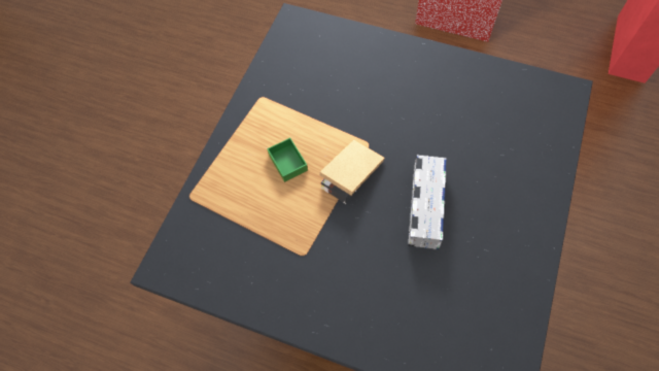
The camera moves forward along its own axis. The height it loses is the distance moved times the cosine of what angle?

~27 deg

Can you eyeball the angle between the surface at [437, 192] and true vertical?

~90 deg

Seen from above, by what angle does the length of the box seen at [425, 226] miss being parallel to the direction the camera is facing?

~12 deg

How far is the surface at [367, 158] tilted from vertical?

~73 deg

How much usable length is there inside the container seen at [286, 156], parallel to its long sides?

~7 cm

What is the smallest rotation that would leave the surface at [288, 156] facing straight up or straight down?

~0 deg

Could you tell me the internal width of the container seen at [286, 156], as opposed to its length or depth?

~5 cm

